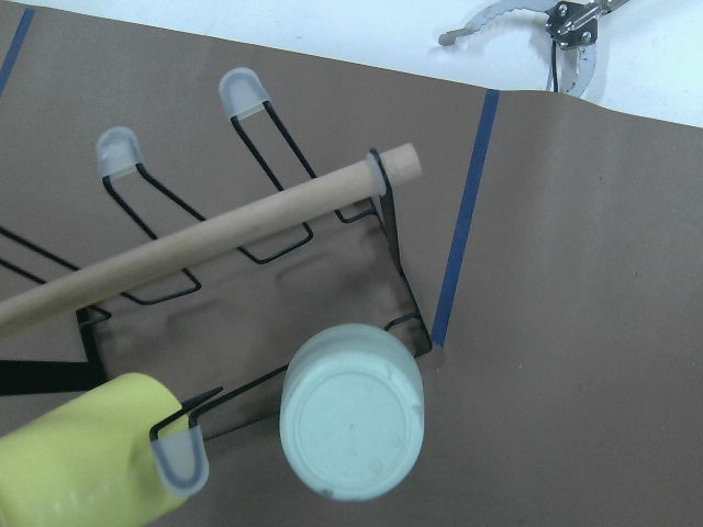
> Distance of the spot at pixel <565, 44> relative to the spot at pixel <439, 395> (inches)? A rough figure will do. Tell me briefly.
I get 14 inches.
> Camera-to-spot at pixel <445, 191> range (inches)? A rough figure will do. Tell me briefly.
Its depth is about 15 inches.
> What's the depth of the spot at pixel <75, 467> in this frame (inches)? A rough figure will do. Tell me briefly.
Somewhere near 8 inches.
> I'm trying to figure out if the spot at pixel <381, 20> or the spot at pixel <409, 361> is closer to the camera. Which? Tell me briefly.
the spot at pixel <409, 361>
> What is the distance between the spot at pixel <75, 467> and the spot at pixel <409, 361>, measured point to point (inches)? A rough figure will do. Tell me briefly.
Straight line: 6 inches.
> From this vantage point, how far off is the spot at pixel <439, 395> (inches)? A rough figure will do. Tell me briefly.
Somewhere near 14 inches.
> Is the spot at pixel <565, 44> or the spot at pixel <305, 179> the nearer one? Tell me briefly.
The spot at pixel <305, 179> is closest.
